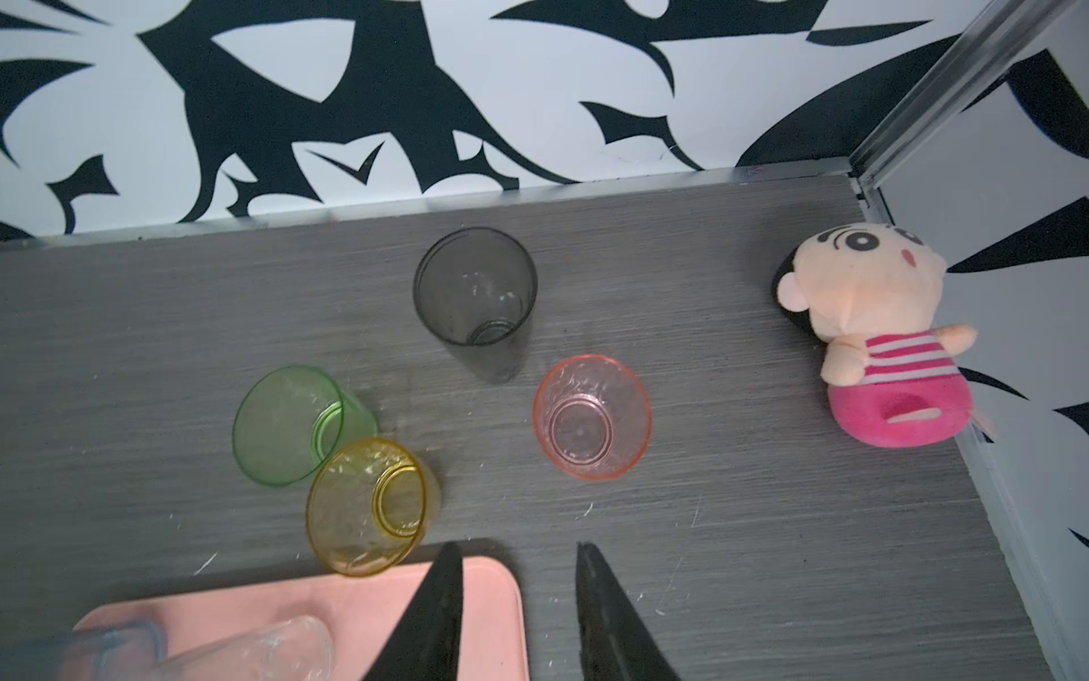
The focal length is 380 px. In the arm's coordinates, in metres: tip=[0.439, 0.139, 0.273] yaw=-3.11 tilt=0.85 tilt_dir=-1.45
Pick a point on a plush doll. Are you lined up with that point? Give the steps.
Plush doll: at (864, 273)
Spot straight below the gripper: (549, 519)
Gap right in the image ≈ 0.254 m
Gap up in the image ≈ 0.169 m
Image right, in the arm's axes = (cos(yaw), sin(yaw)) = (cos(-3.11), sin(-3.11)) = (-1.000, -0.032)
Image up, in the arm's axes = (-sin(yaw), cos(yaw)) = (0.032, -1.000)
Move = gap right × image right + gap up × image up = 0.254 × (-1.000, -0.032) + 0.169 × (0.032, -1.000) = (-0.249, -0.177) m
Goal = tip + move = (0.439, 0.139) + (-0.249, -0.177) = (0.190, -0.038) m
Length of the move = √((-0.249)² + (-0.177)²) = 0.305 m
Lined up (within 0.02 m)? 0.305 ≥ 0.02, so no
